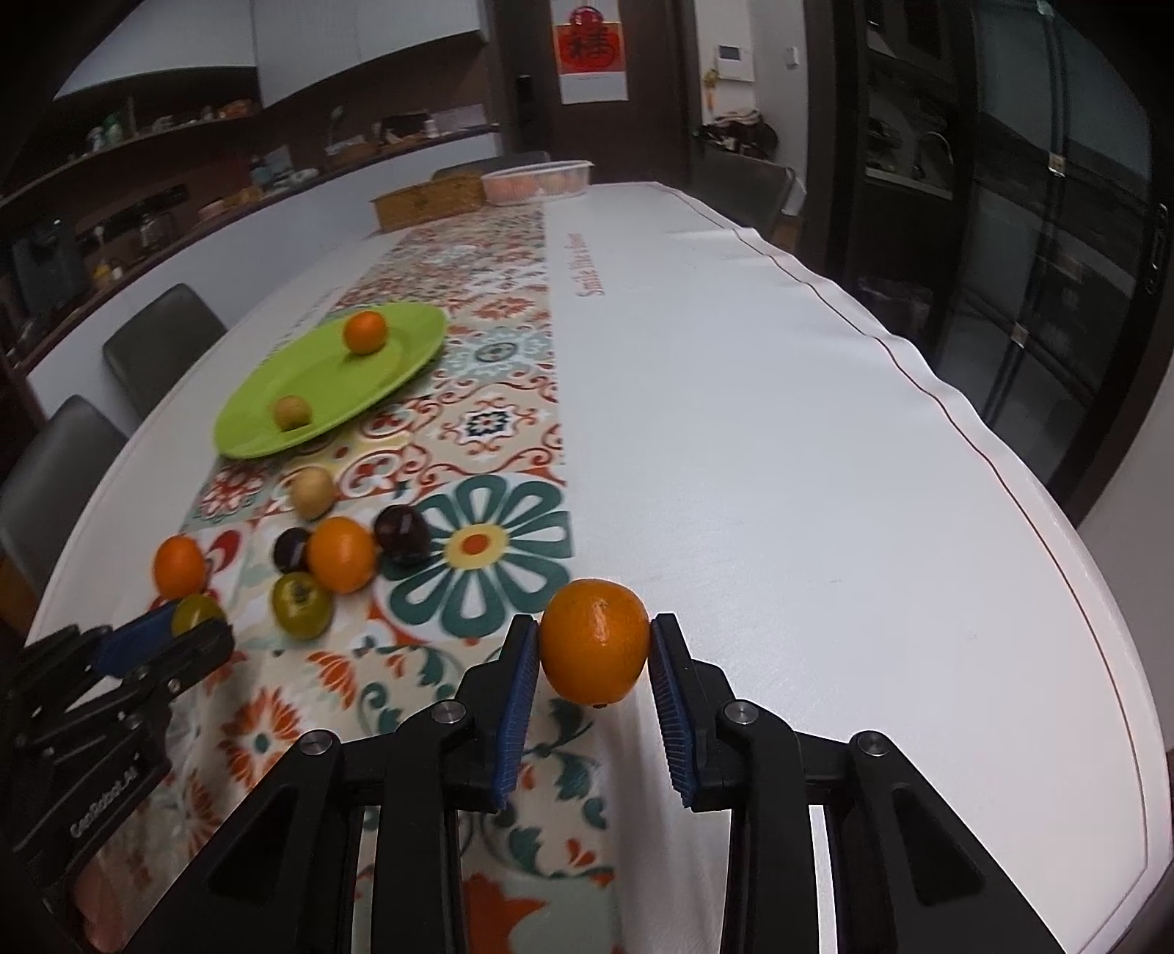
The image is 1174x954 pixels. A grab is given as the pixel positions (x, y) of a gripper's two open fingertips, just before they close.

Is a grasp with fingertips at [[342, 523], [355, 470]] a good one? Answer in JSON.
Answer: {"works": false, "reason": "slips"}

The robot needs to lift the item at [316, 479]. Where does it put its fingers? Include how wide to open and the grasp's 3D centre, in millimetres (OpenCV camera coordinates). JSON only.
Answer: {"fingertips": [[280, 521], [360, 482]], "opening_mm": 55, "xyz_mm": [-153, -2, 219]}

